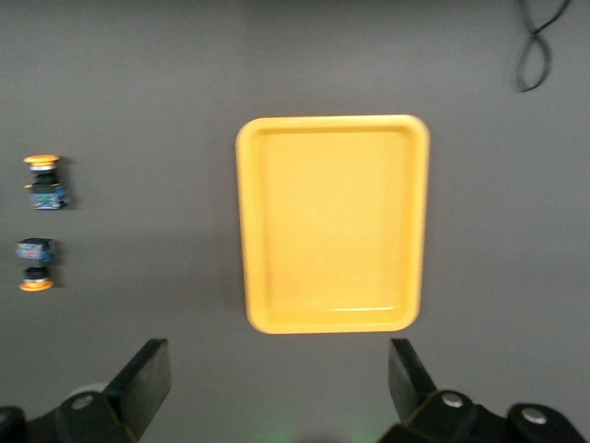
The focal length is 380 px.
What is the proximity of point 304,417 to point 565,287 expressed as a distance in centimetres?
49.6

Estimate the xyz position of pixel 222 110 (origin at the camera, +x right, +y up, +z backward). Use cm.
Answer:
(-10.4, 16.0, -54.1)

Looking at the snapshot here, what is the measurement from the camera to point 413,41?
51.3 centimetres

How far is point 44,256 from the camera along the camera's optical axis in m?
0.58

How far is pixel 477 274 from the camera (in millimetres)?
600

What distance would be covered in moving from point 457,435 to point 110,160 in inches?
23.13

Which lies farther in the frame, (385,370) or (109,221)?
(385,370)

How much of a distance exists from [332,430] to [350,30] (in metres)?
0.67

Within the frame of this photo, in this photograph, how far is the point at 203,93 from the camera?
535 millimetres

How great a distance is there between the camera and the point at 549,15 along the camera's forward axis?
502 millimetres

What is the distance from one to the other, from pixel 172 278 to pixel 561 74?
65.4 centimetres

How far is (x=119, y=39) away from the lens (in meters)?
0.52

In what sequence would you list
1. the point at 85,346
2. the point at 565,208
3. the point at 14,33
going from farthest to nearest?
the point at 85,346 > the point at 565,208 > the point at 14,33

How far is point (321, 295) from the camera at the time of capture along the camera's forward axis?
0.61m

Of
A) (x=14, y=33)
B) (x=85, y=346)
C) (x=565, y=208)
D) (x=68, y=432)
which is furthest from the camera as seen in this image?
(x=85, y=346)

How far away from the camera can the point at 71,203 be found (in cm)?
58.1

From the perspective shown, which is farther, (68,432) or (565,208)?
(565,208)

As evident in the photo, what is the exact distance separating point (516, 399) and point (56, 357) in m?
0.81

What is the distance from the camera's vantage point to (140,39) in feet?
1.70

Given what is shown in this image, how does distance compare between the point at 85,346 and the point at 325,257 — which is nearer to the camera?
the point at 325,257

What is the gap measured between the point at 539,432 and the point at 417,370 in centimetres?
3.8

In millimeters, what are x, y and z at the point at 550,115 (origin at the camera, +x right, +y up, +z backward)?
(371, 154, -535)

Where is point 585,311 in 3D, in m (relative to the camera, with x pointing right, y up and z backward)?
(0.483, -0.150, -0.613)
